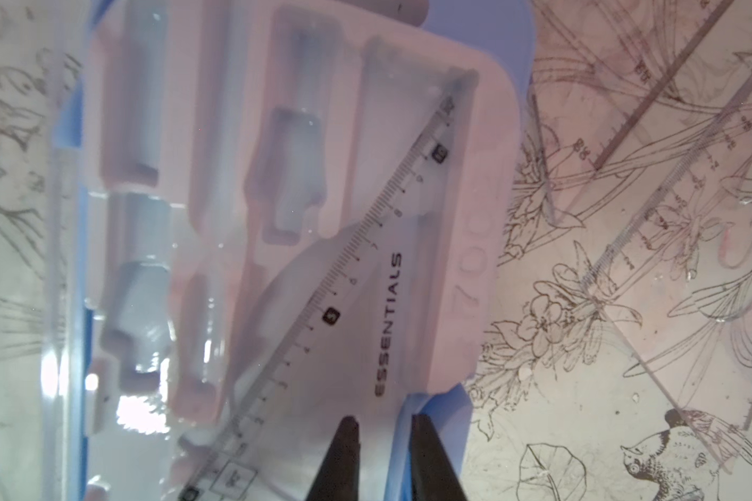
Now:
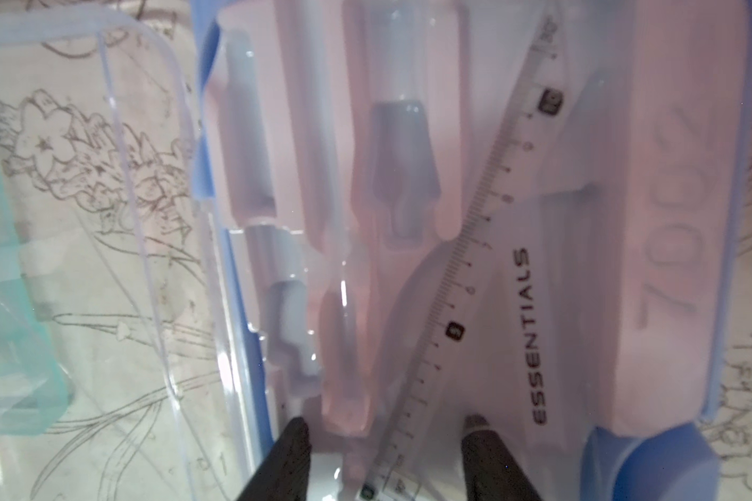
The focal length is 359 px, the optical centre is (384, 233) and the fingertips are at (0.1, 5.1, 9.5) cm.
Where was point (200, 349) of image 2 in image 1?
out of view
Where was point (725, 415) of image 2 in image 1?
[473, 379]
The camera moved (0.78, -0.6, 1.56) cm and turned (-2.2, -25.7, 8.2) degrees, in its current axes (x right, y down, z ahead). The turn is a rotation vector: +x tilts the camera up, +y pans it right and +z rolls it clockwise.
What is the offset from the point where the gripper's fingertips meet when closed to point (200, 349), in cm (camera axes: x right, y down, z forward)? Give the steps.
Same point in image 1: out of view, so can't triangulate
Depth ≈ 10.7 cm
Right of the camera ≈ -5.5 cm
Down from the camera ≈ 3.2 cm
From the fingertips = (right, down, depth) - fingertips = (-5.5, 3.2, 10.7) - (0.1, 5.1, 9.5) = (-5.6, -1.9, 1.2) cm
Between the fingers? no
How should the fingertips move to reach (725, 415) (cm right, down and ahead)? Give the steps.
Same point in image 1: (473, 379)
Lens distortion: small
Corrected for the turn = (473, 379) rotated by (2.2, 25.7, -8.2) degrees = (705, 369)
Disparity in y = 369 - 415 = -46 px
Pixels from centre = 369 - 233 = 136 px
Depth = (focal length × move down - pixels from centre × move ahead) / disparity = (359 × (-0.6) - 136 × 1.56) / (-46) = (-215.4 - 212.16) / (-46) = -427.56 / (-46) = 9.3 cm
Right of the camera ≈ 8.8 cm
Down from the camera ≈ 4.4 cm
From the fingertips = (right, down, depth) - fingertips = (8.8, 4.4, 9.3) - (0.1, 5.1, 9.5) = (8.7, -0.7, -0.2) cm
Between the fingers? no
